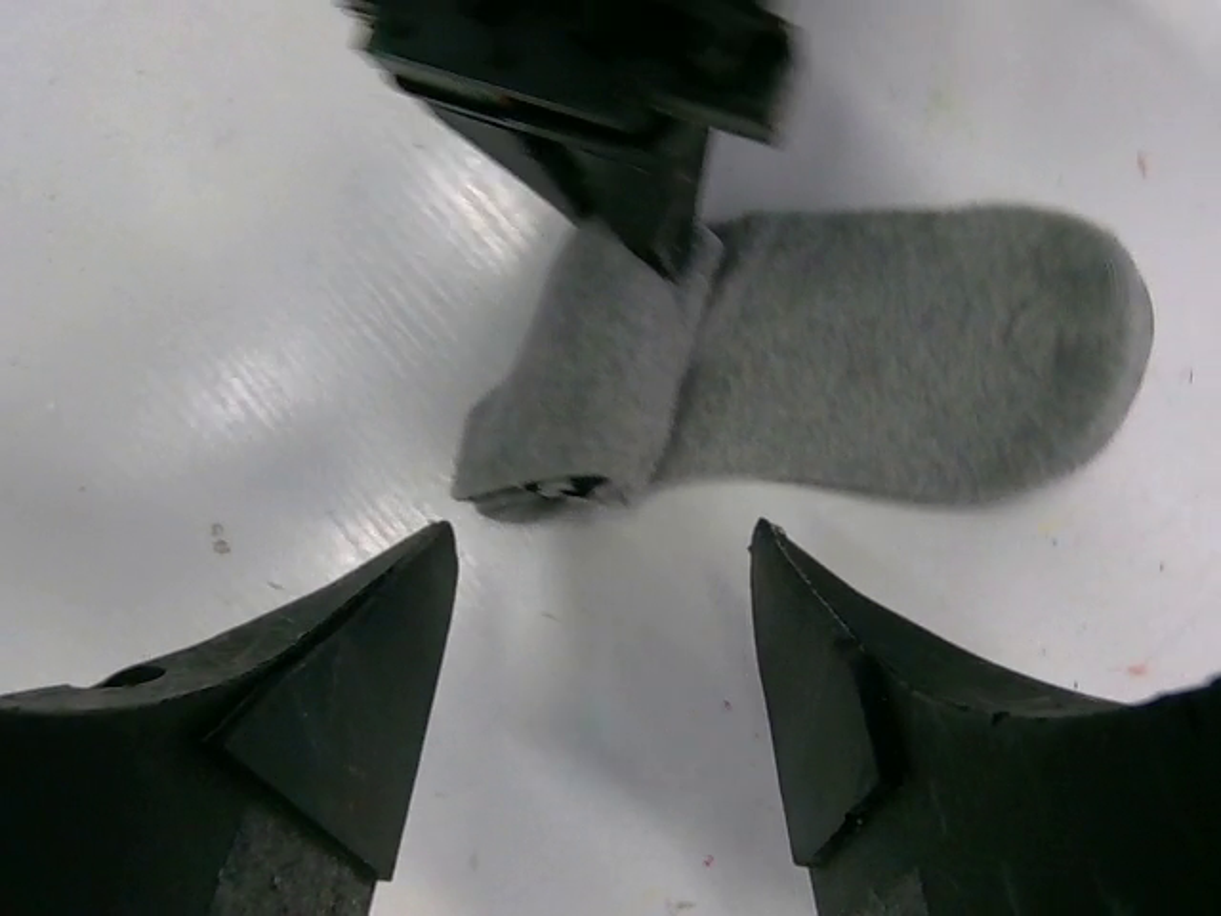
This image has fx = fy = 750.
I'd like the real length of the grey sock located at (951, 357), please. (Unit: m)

0.178 m.

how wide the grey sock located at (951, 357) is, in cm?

It's about 7.6 cm across.

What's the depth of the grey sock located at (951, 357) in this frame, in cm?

Roughly 21.2 cm.

